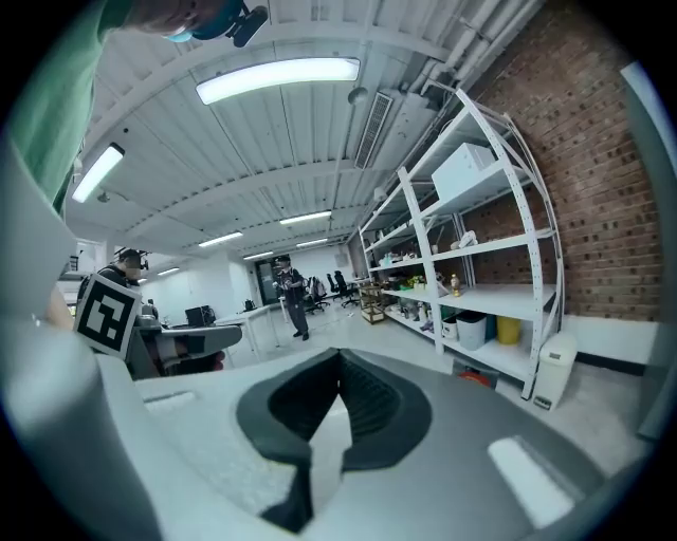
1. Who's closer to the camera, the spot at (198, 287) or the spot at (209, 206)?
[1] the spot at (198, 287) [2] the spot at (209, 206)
[2] the spot at (209, 206)
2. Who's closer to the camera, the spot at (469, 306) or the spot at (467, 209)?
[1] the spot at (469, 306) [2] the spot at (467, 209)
[1] the spot at (469, 306)
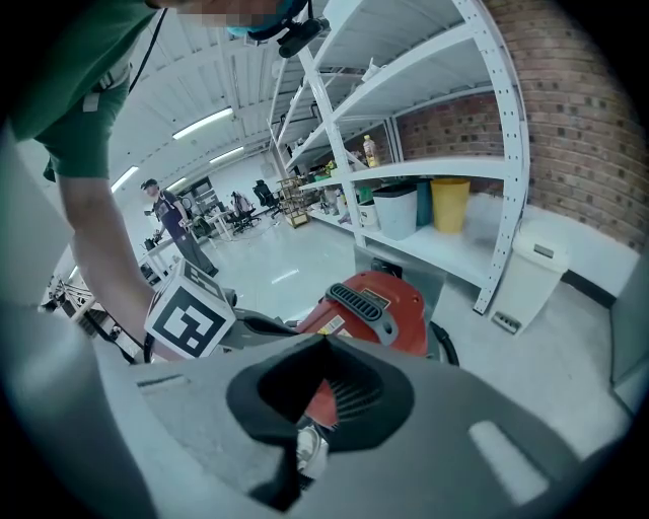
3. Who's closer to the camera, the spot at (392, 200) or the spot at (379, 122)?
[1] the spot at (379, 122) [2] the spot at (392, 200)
[2] the spot at (392, 200)
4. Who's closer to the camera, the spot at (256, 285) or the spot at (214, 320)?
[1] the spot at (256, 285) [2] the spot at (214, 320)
[2] the spot at (214, 320)
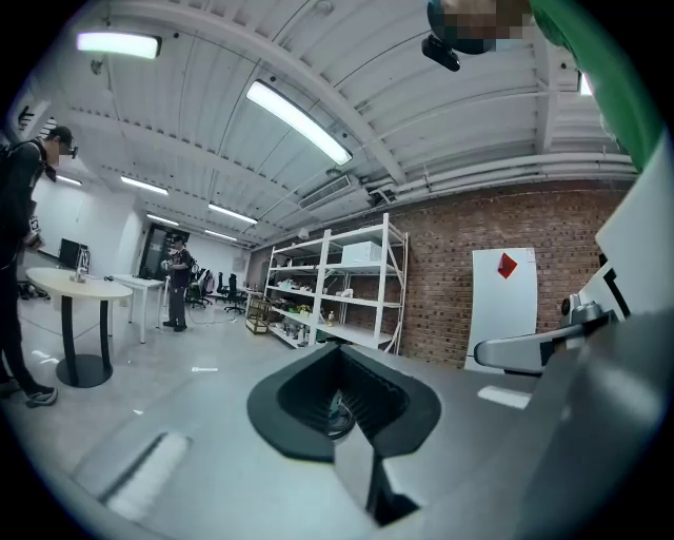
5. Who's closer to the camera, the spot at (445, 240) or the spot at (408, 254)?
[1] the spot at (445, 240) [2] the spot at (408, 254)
[1] the spot at (445, 240)
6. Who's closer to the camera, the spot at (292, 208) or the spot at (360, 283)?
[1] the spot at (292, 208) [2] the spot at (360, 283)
[2] the spot at (360, 283)
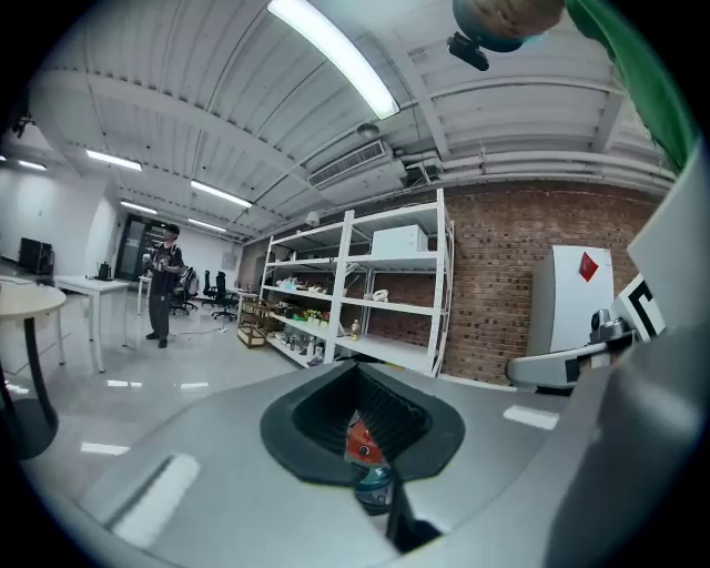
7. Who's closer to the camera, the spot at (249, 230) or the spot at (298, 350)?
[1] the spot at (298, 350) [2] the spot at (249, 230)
[1] the spot at (298, 350)
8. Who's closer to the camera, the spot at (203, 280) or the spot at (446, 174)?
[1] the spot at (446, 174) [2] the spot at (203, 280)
[1] the spot at (446, 174)
